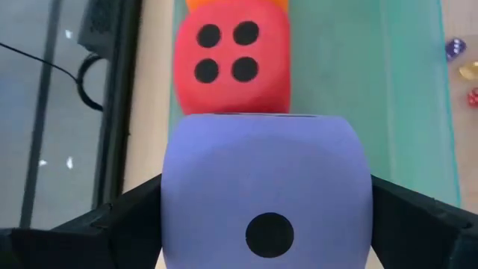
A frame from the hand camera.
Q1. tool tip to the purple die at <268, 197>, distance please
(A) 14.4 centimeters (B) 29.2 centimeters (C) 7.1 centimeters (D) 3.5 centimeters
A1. (D)

